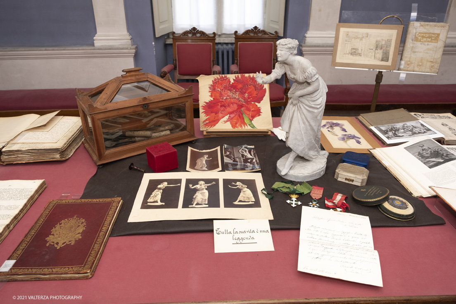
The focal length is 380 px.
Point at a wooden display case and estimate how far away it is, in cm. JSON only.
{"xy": [134, 115], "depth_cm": 141.7}
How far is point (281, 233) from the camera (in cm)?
109.7
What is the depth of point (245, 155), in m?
1.446
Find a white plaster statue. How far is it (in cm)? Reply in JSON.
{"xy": [300, 113], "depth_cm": 125.1}
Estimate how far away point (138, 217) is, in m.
1.130
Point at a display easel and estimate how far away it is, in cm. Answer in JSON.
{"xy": [381, 72], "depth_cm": 190.9}
